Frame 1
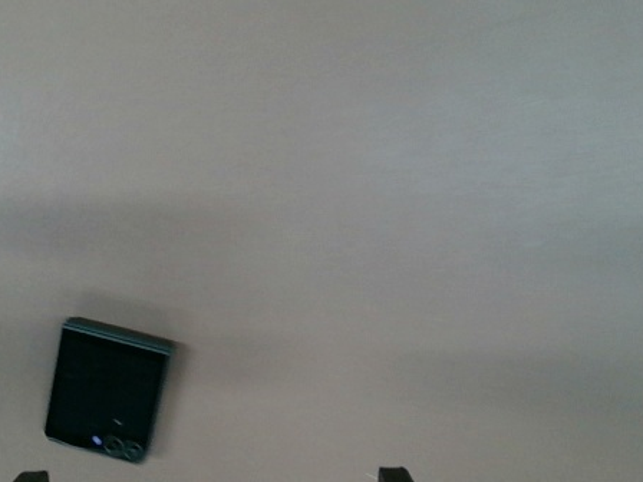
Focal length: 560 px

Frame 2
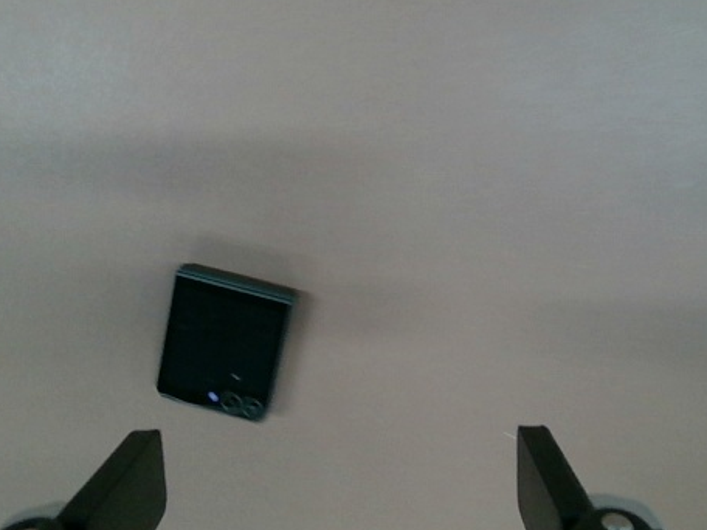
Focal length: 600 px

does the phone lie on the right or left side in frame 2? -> Left.
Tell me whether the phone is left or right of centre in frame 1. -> Left.
